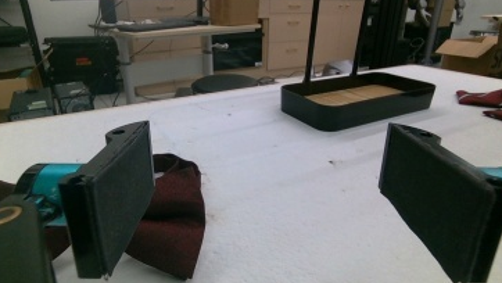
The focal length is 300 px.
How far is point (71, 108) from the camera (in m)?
1.502
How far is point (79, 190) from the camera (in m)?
0.061
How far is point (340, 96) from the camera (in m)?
0.419
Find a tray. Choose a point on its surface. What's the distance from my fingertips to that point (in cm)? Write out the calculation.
Where the fingertips would meet: pixel (263, 144), depth ≈ 11.4 cm
Tray: pixel (358, 107), depth ≈ 33.5 cm
Forward = object depth − fingertip depth = 33.5 − 11.4 = 22.1 cm
Right of the fingertips ≈ 12.5 cm
Down from the fingertips ≈ -2.7 cm
Total distance = √(forward² + right² + down²) = √(22.1² + 12.5² + (-2.7)²) = 25.5 cm
